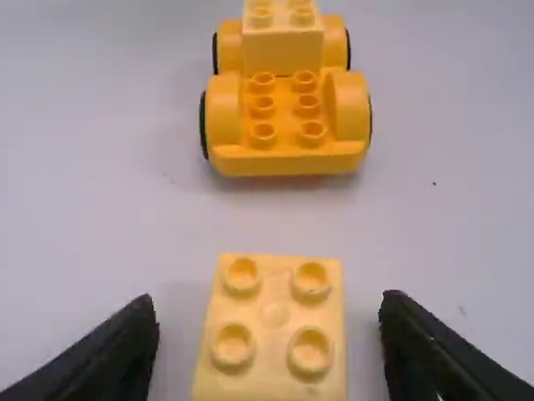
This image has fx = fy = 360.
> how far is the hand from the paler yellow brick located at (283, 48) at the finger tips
I'd put it at 9.6 cm.
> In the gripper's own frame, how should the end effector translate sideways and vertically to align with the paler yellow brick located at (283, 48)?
It's 0.5 cm right and 5.7 cm up.
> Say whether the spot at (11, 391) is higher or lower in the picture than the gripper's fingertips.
The spot at (11, 391) is lower in the picture.
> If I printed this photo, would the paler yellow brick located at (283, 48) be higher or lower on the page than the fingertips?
The paler yellow brick located at (283, 48) is higher in the photo.
